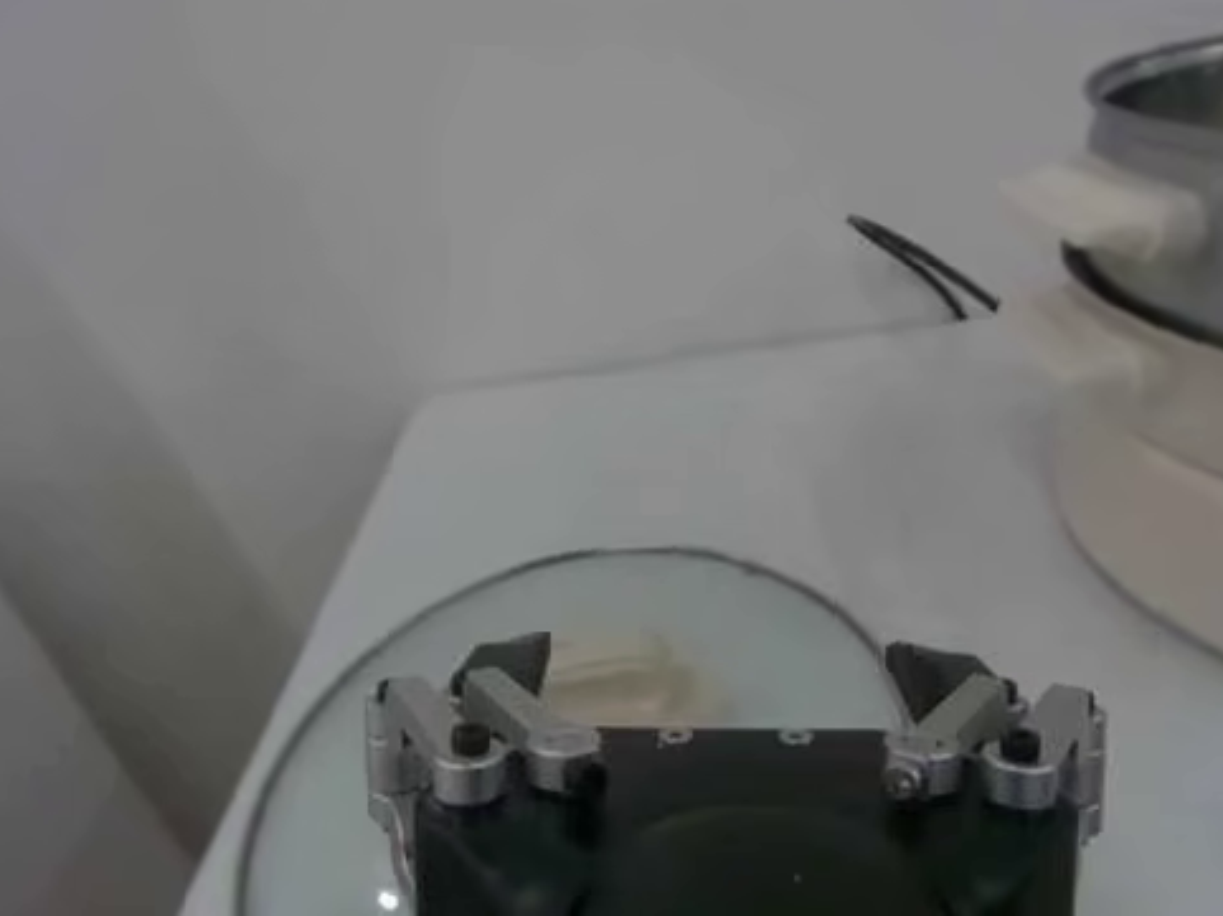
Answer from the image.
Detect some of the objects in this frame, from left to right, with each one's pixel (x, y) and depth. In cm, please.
1. glass pot lid: [693, 638], 40.9 cm
2. black power cord: [922, 262], 66.1 cm

